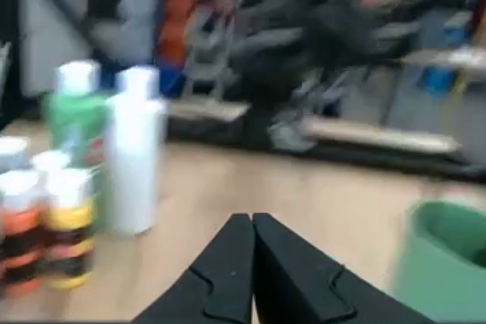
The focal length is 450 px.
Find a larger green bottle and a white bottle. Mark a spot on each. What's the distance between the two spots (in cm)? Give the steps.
Larger green bottle: pixel (76, 111), depth ≈ 37.9 cm
White bottle: pixel (137, 106), depth ≈ 39.2 cm
Gap across the image ≈ 5.1 cm
Depth gap = 39.2 - 37.9 = 1.3 cm
Straight-line distance = √(gap across the image² + depth gap²) = √(5.1² + 1.3²) = 5.3 cm
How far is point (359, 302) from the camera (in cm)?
6.3
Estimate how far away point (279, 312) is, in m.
0.08
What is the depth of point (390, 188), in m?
0.61
